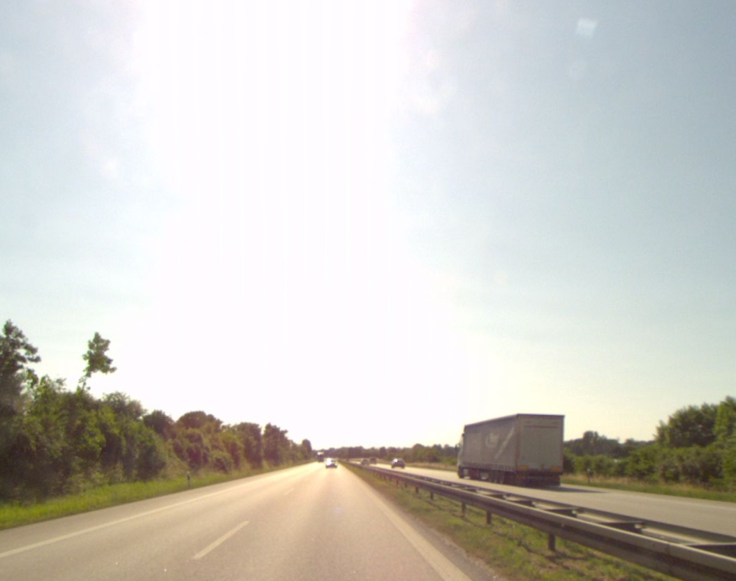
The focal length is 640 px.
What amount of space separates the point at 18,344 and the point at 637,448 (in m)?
51.5

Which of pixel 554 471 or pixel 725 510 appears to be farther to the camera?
pixel 554 471

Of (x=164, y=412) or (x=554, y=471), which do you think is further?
(x=164, y=412)

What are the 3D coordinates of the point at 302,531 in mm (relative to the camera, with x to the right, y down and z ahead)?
(-1488, 5305, 13332)

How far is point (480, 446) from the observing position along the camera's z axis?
42269mm

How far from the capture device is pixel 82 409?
3350cm

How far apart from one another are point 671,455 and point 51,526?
47.9 meters

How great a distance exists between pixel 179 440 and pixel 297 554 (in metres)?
44.9

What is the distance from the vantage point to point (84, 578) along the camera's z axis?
27.2 feet

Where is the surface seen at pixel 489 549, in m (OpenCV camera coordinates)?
(1.98, 4.18, 9.80)

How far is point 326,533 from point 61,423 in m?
18.4

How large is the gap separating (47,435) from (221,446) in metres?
43.5

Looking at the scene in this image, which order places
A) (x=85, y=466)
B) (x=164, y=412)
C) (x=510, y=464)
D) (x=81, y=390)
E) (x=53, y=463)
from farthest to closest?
(x=164, y=412)
(x=81, y=390)
(x=510, y=464)
(x=85, y=466)
(x=53, y=463)

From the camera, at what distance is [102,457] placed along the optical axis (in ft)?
108

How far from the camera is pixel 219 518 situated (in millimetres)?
16790

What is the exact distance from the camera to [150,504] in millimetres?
23226

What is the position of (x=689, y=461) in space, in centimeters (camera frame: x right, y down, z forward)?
(2322, 1239, 4588)

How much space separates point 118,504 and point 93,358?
40.3ft

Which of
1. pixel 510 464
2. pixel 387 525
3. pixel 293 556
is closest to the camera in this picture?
pixel 293 556

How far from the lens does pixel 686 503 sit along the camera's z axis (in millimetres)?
22789

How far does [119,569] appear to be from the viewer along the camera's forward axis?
29.4 ft

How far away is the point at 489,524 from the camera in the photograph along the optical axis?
12.8 metres
